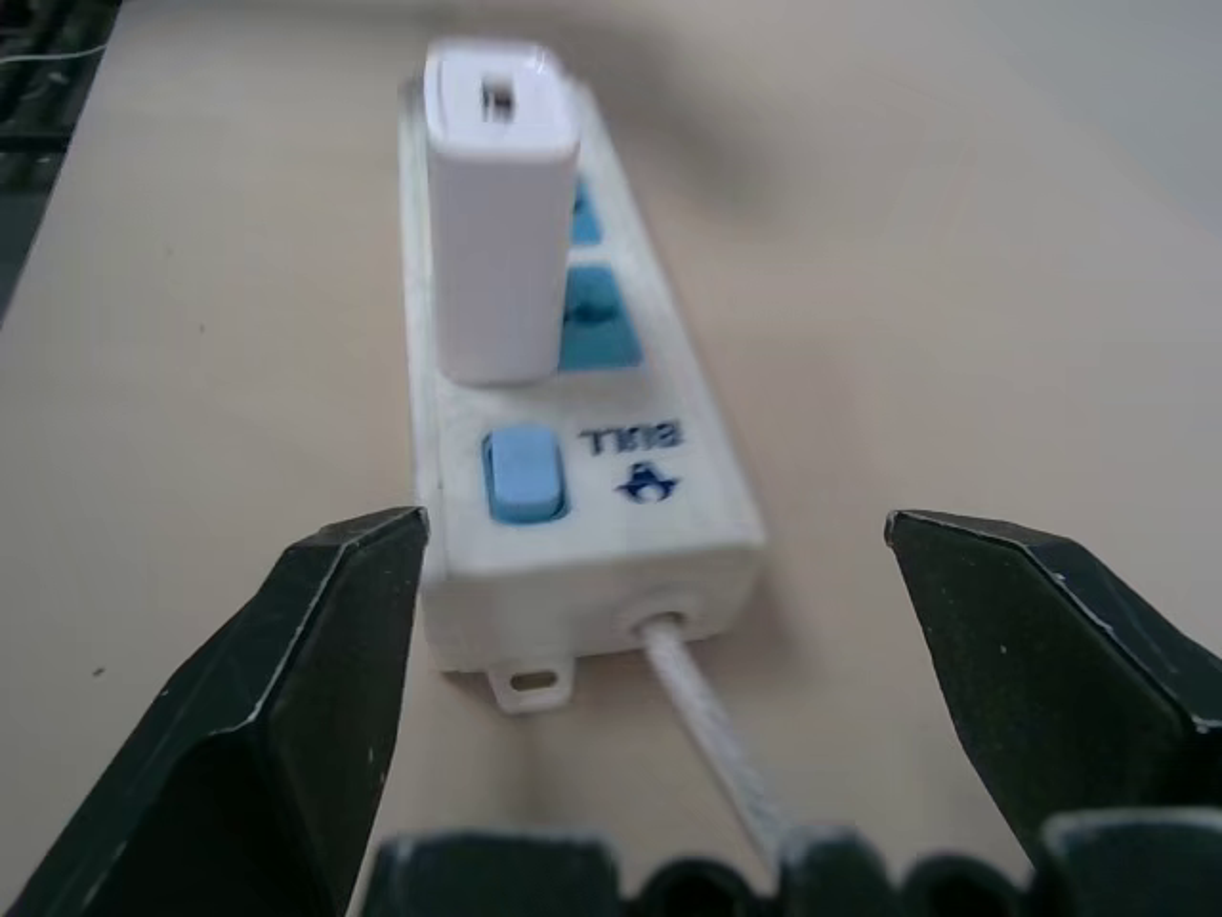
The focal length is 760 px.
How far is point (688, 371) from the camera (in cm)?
15.3
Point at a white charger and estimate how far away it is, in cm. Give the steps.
Location: (497, 211)
Edge pixels: (430, 215), (571, 210)
Apparent size = sqrt((571 - 430)**2 + (215 - 210)**2) = 141 px
Physical size ~ 2.3 cm
Depth = focal length * physical size / apparent size = 760 * 2.3 / 141 = 12.4 cm
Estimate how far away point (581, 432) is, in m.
0.139
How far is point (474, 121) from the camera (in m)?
0.116
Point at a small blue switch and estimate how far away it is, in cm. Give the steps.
Location: (524, 474)
Edge pixels: (486, 479), (564, 469)
Apparent size = sqrt((564 - 486)**2 + (479 - 469)**2) = 79 px
Physical size ~ 1.3 cm
Depth = focal length * physical size / apparent size = 760 * 1.3 / 79 = 12.5 cm
